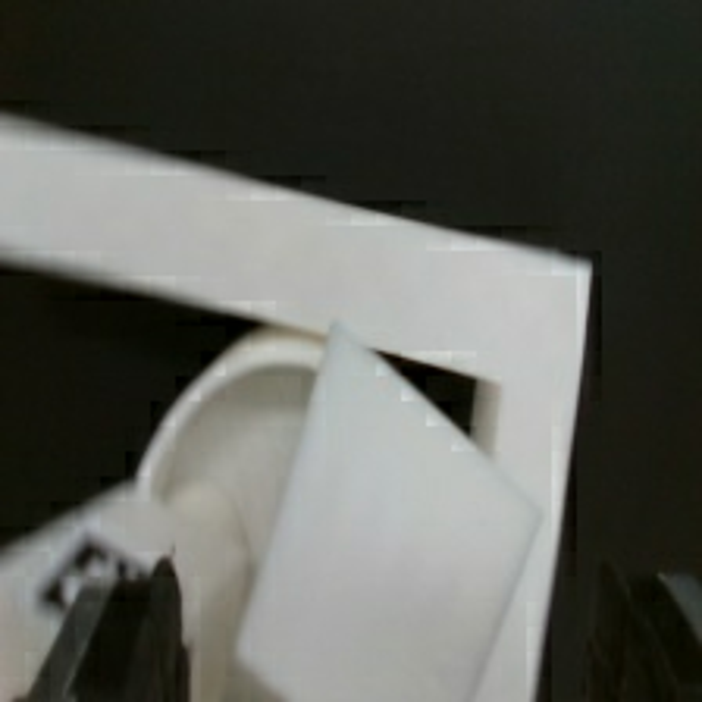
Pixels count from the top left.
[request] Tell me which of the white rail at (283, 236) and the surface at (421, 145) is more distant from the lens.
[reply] The surface at (421, 145).
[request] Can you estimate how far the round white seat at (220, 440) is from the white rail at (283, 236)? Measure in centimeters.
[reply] About 4.9 cm.
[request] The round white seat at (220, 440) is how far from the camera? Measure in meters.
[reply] About 0.157 m.
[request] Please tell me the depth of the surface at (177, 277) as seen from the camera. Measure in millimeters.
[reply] About 131 mm.
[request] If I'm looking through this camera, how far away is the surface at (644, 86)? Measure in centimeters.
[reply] About 15.2 cm.
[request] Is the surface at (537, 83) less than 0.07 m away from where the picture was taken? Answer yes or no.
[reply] No.
